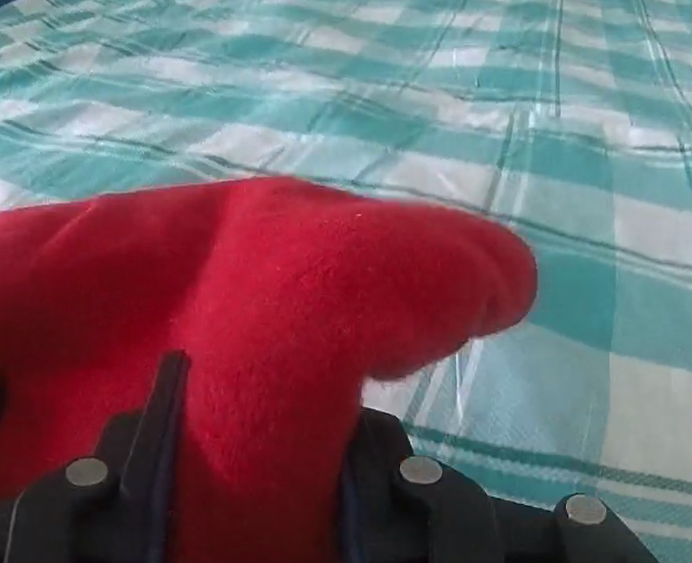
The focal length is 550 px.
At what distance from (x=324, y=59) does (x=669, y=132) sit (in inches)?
16.51

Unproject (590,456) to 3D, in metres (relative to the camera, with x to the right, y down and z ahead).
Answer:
(0.117, 0.082, 0.231)

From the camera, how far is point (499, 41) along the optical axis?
27.70 inches

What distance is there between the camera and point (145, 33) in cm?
74.3

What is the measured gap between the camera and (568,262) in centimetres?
32.7

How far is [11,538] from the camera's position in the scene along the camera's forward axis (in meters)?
0.055

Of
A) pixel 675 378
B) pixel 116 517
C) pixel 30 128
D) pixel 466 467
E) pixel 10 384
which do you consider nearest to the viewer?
pixel 116 517

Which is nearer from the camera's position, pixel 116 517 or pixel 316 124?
pixel 116 517

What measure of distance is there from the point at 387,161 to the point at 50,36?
2.402 ft

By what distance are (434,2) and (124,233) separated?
2.857ft

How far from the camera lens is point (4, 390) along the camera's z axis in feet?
0.464

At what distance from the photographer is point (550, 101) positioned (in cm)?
53.8

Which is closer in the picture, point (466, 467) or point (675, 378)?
point (466, 467)

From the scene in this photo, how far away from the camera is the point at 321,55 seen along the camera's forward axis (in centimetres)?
65.5

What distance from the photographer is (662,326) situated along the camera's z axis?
11.26 inches

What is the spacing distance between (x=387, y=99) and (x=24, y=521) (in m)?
0.537

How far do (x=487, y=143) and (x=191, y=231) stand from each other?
0.358m

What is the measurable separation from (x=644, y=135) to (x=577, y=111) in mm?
78

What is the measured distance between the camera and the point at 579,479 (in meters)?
0.223

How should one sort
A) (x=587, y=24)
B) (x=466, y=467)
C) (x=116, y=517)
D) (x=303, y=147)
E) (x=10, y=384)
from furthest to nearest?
(x=587, y=24), (x=303, y=147), (x=466, y=467), (x=10, y=384), (x=116, y=517)

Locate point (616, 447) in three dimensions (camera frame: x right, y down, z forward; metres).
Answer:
(0.132, 0.080, 0.233)

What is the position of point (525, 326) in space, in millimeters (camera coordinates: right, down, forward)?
(97, 25, 284)

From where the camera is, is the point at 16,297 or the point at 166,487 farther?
the point at 16,297
